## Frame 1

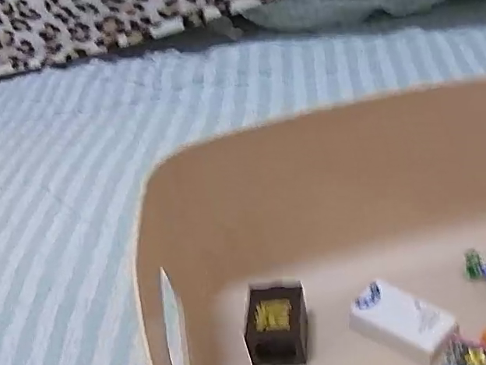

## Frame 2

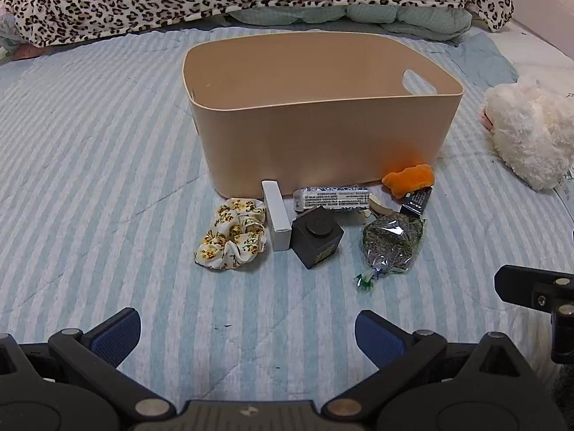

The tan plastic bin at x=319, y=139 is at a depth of 10.8 inches.
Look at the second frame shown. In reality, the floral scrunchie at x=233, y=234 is 2.0 inches wide.
